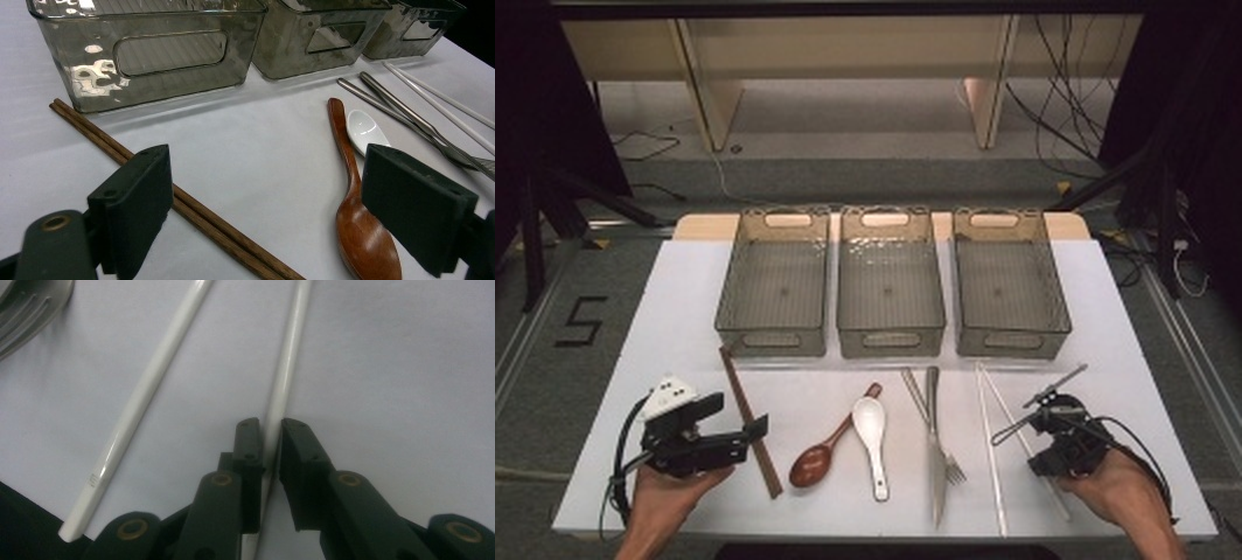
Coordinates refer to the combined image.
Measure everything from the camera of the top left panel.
How long would a straight line from pixel (292, 123) to the brown chopsticks at (116, 149) be?
Answer: ~0.150m.
How long would a straight line from pixel (216, 156) to pixel (349, 241) be?
Answer: ~0.109m.
How long would a straight line from pixel (103, 217) to pixel (78, 87) be?
Answer: ~0.143m.
How long would a straight line from pixel (235, 49) to pixel (371, 233) be?
Answer: ~0.172m.
